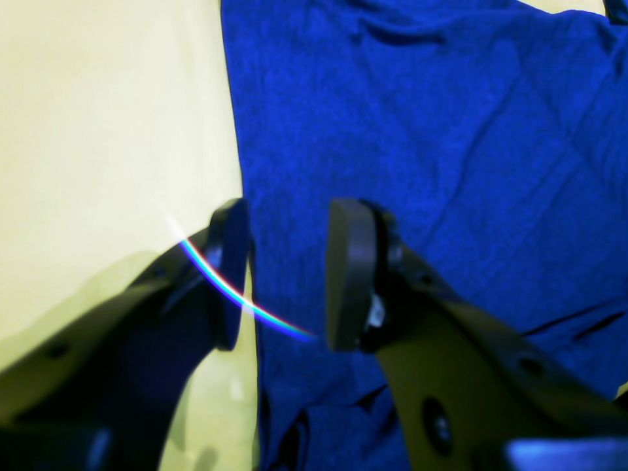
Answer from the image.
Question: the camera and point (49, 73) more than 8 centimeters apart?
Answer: yes

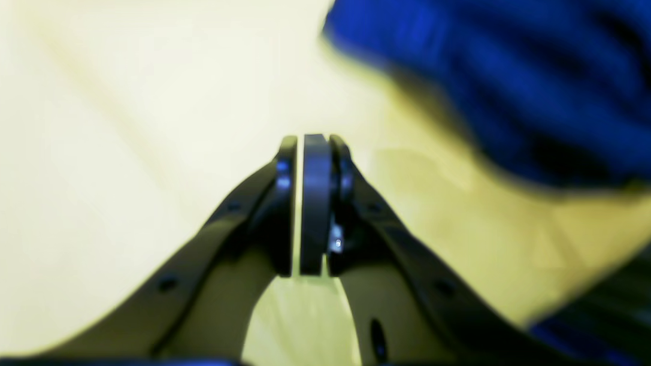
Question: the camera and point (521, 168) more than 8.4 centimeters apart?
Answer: yes

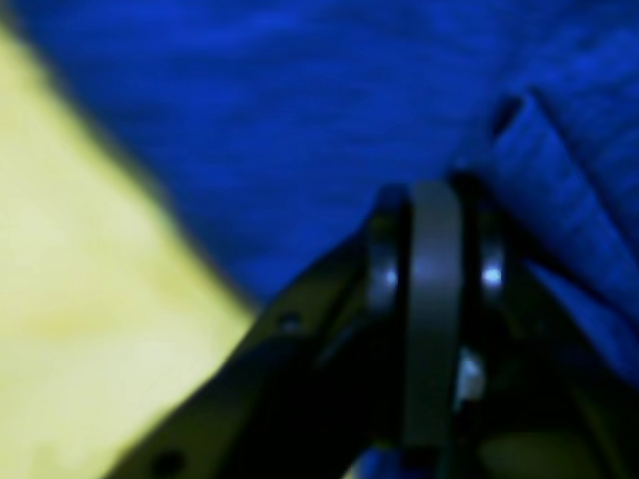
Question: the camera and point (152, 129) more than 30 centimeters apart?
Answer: no

